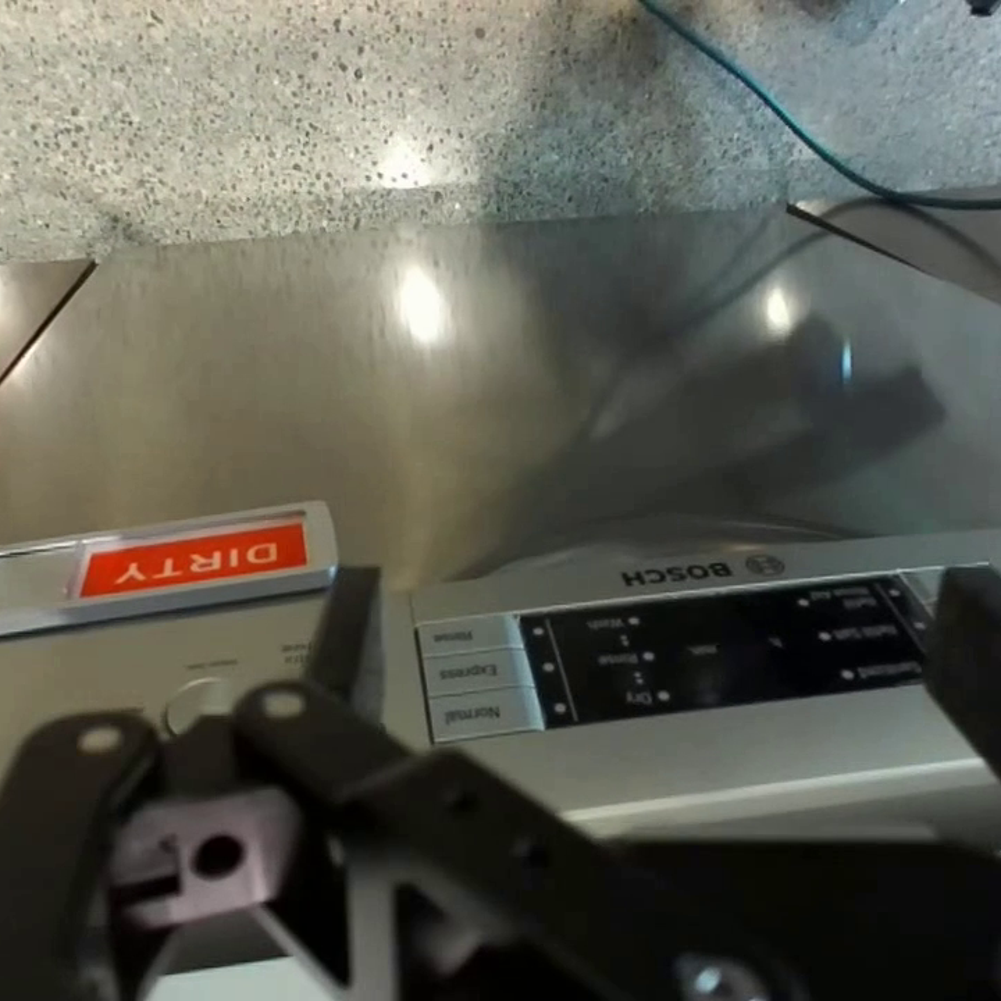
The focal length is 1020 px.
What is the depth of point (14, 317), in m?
0.71
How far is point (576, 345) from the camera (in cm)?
58.6
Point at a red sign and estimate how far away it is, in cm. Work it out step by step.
Pixel: (248, 551)
Edge pixels: (84, 575), (305, 544)
Span in the image = sqrt((305 - 84)^2 + (575 - 544)^2) = 223 px
Actual span: about 7.6 cm
Distance = focal length * actual span / span in the image = 1020 * 7.6 / 223 = 34.8 cm
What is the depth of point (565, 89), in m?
0.94
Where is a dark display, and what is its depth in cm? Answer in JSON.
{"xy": [741, 648], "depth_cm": 28.9}
